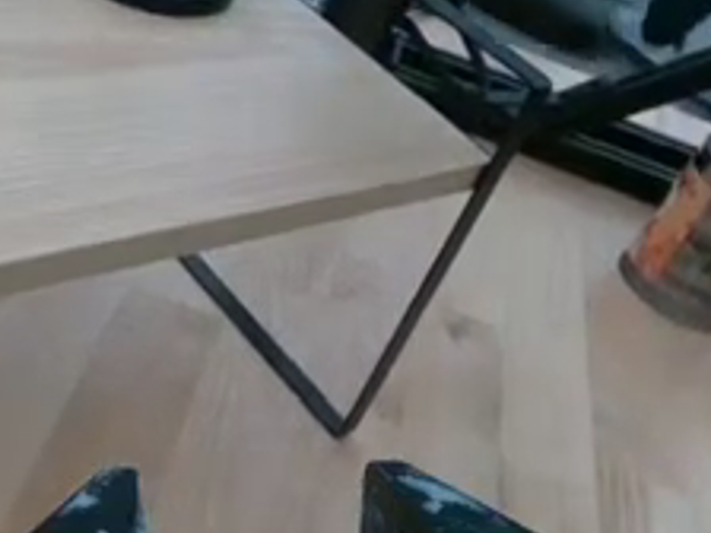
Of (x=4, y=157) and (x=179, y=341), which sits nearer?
(x=4, y=157)

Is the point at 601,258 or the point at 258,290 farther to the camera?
the point at 601,258

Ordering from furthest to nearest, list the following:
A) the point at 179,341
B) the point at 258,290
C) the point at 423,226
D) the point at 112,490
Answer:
the point at 423,226 > the point at 258,290 > the point at 179,341 > the point at 112,490

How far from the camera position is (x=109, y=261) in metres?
0.27

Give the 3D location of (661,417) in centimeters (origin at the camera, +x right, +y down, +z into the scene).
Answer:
(15.3, 7.8, 56.4)

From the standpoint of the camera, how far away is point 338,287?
0.55m

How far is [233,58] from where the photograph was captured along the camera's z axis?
37.2 centimetres

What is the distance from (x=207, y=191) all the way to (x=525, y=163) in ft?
1.53

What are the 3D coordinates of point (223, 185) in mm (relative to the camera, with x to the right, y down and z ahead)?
(-40, -24, 308)

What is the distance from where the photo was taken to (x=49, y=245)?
25.5 cm

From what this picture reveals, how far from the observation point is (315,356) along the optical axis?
0.49 m

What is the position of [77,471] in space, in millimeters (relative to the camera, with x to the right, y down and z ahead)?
(-108, 80, 384)

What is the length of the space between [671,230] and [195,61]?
1.204 ft

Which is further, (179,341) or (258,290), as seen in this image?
(258,290)

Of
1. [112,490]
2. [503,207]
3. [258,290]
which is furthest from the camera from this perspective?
[503,207]

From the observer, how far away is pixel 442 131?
38.4cm

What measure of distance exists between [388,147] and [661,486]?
25.1 centimetres

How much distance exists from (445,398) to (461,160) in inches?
6.58

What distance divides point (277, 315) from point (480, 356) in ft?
0.36

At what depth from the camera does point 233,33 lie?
0.39m

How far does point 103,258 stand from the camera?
0.27m

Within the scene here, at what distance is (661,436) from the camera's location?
55.1 centimetres

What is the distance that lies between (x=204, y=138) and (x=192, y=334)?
16.7cm
